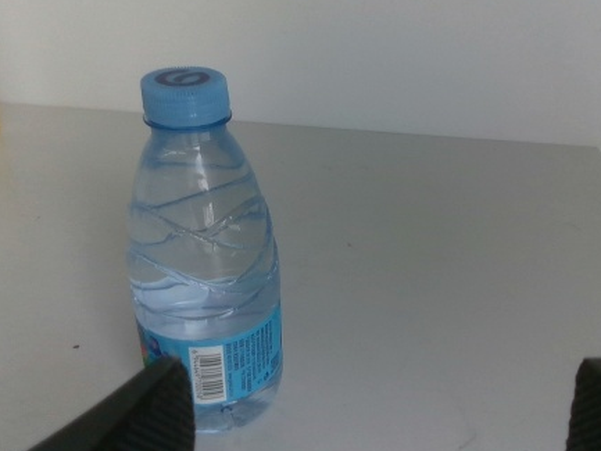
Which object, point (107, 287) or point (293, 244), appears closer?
point (107, 287)

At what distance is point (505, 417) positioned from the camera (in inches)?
12.22

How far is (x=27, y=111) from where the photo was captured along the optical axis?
2.218 feet

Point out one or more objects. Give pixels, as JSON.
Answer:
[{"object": "water bottle", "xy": [204, 253]}]

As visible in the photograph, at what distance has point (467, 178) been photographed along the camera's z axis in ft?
1.853

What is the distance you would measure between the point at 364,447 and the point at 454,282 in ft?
0.516

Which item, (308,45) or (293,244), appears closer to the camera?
(293,244)

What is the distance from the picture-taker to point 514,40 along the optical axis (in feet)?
1.905

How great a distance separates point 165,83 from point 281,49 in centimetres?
40.4

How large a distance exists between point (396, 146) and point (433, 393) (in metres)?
0.345

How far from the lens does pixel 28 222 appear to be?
1.558 feet

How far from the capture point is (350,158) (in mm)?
597

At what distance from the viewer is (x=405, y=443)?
0.971 feet

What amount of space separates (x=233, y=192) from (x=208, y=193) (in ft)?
0.036

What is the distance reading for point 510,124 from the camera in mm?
625

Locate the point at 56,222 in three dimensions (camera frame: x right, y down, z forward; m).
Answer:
(-0.179, -0.002, 0.476)

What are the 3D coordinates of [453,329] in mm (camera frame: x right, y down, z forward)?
(92, 63, 372)

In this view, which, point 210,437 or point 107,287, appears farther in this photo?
point 107,287
